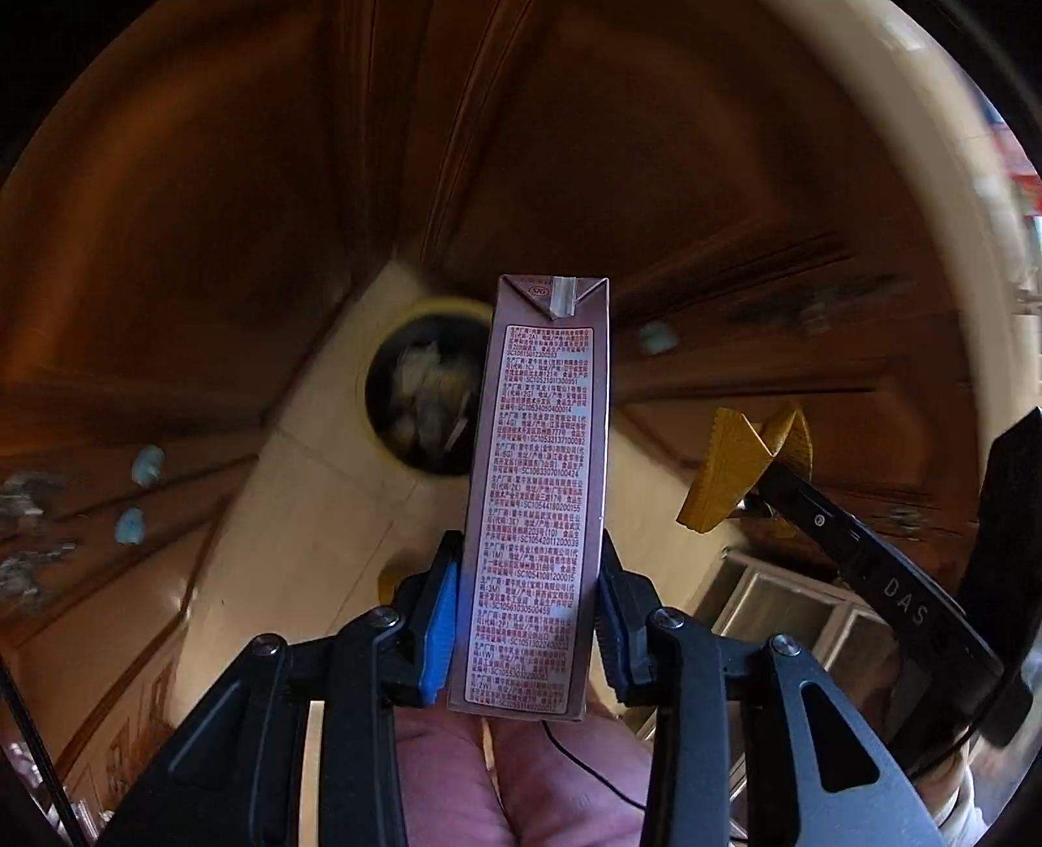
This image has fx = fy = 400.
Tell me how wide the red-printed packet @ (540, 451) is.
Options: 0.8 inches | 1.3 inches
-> 1.3 inches
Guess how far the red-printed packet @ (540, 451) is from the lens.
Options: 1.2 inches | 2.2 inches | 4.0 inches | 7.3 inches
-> 4.0 inches
